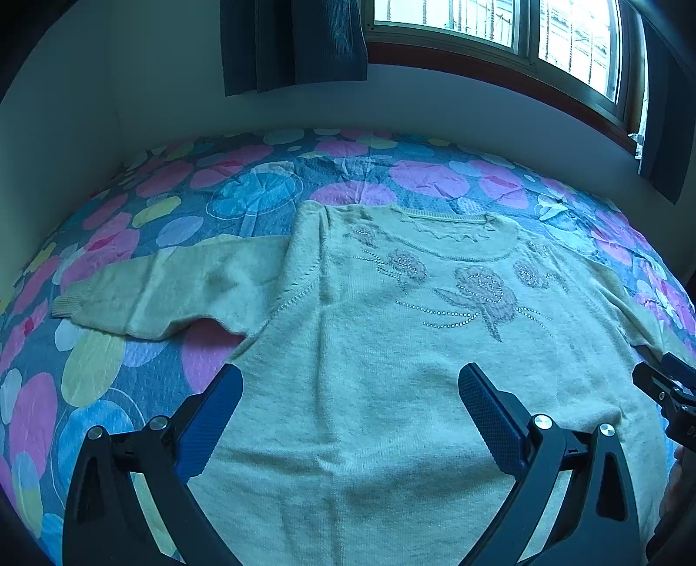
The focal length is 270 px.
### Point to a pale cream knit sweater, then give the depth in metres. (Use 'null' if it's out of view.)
374,357, 0.204 metres

